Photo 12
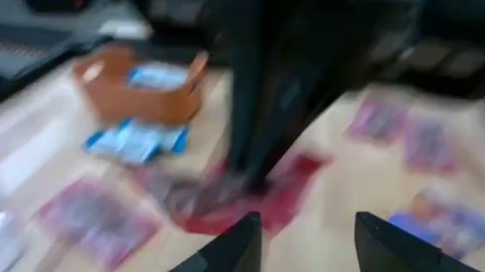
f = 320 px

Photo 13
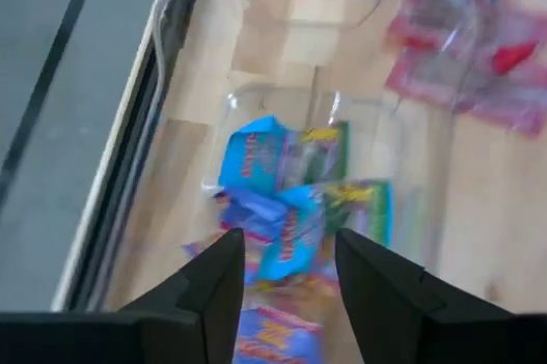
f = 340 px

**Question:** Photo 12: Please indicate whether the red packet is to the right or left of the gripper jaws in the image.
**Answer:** left

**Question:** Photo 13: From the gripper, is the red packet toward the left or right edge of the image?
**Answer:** right

